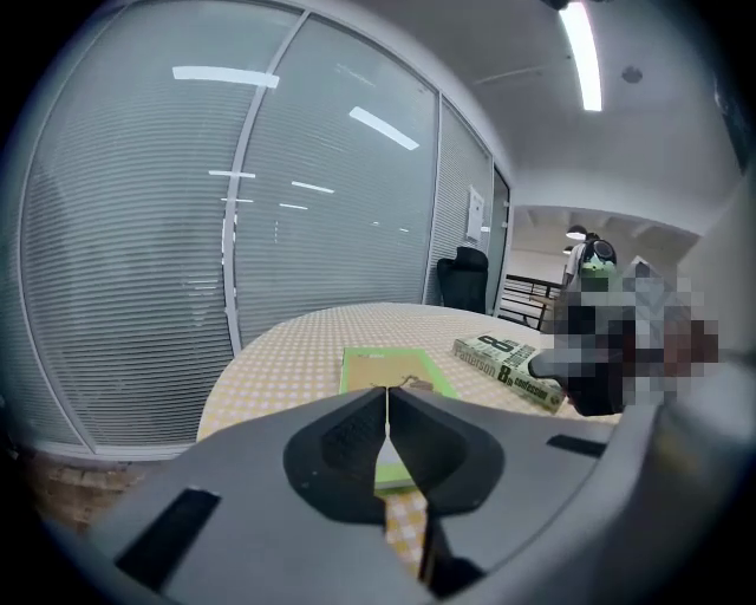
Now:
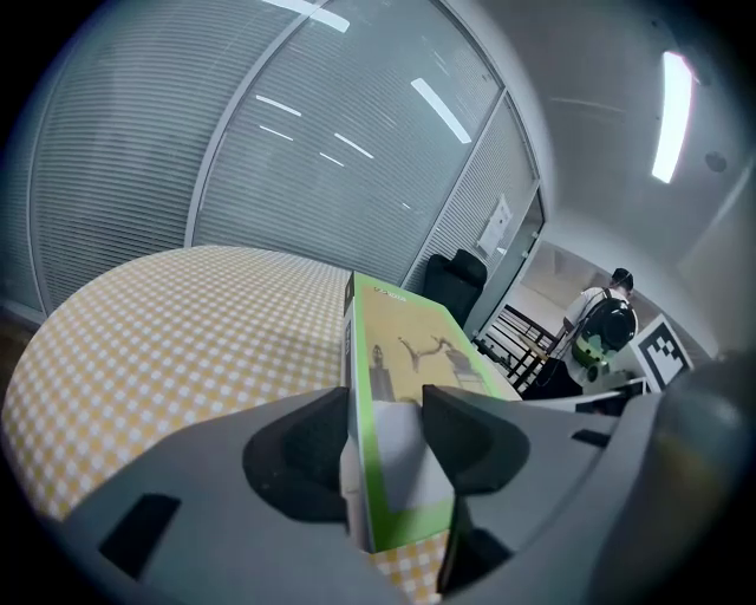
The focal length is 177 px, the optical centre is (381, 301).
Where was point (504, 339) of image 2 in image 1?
[517, 305]
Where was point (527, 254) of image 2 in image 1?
[506, 224]
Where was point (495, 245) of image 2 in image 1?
[480, 229]
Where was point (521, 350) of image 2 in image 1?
[536, 308]
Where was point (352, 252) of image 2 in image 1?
[372, 285]
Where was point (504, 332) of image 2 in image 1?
[515, 299]
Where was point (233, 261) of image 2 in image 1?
[312, 330]
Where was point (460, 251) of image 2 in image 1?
[458, 249]
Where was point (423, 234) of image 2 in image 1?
[425, 247]
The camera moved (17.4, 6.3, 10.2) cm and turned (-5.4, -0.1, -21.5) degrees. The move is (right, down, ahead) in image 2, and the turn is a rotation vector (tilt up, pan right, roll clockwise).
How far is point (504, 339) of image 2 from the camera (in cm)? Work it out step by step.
In image 1: (517, 305)
Lens distortion: too large to triangulate
Depth ≈ 258.7 cm
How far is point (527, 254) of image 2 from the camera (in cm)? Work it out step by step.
In image 1: (506, 224)
Lens distortion: too large to triangulate
Depth ≈ 208.6 cm
